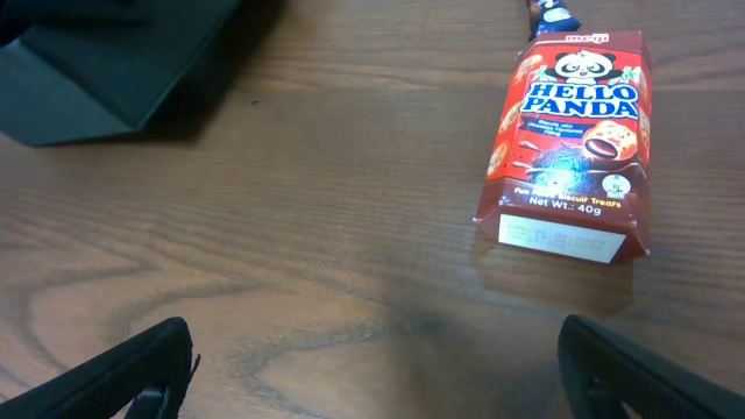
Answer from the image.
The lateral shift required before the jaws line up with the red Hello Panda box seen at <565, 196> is 90 mm to the right.
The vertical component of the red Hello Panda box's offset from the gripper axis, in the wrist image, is 4 mm up.
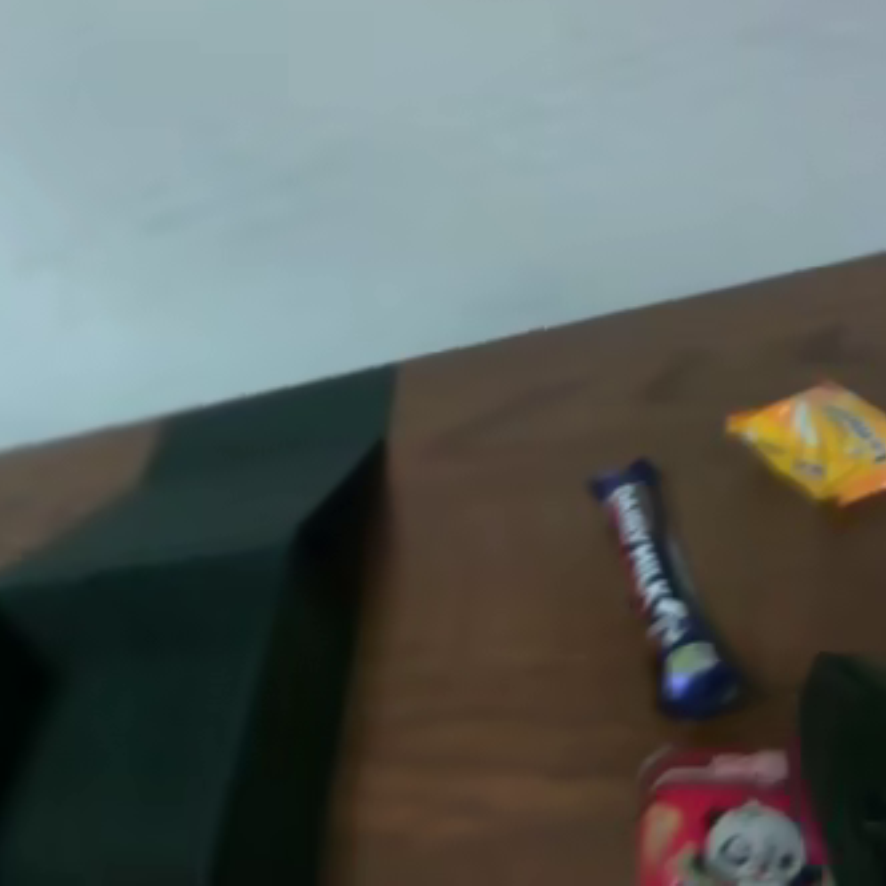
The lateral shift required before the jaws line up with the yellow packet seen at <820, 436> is 218 mm to the right.
